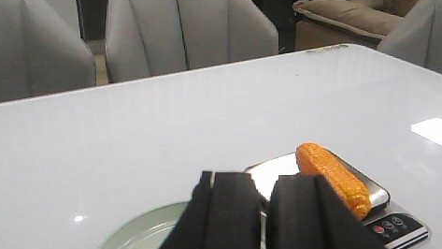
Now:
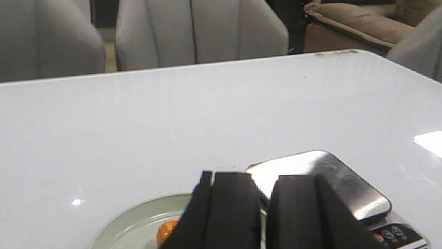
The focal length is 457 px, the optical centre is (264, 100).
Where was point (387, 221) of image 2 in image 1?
[386, 212]
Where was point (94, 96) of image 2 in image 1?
[87, 110]
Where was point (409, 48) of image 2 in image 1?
[399, 38]
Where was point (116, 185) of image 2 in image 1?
[114, 198]
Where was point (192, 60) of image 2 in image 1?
[183, 66]
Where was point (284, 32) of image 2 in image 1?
[273, 31]
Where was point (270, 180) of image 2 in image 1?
[270, 179]
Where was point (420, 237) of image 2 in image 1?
[421, 225]
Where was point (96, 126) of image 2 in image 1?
[91, 140]
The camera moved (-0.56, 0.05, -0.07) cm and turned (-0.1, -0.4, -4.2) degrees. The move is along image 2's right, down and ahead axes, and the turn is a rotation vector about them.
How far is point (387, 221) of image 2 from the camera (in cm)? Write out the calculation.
In image 1: (386, 212)
Lens distortion: small
With the camera's turn undone = (386, 212) rotated by (0.1, 0.4, 4.2) degrees = (381, 220)
Shift in x = 381 - 387 = -6 px, too small to triangulate
Estimated depth ≈ 52.6 cm
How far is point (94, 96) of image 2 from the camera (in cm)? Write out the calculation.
In image 1: (87, 110)
Lens distortion: small
With the camera's turn undone = (87, 110) rotated by (0.1, 0.4, 4.2) degrees = (90, 96)
Shift in x = 90 - 94 = -4 px, too small to triangulate
Estimated depth ≈ 79.6 cm
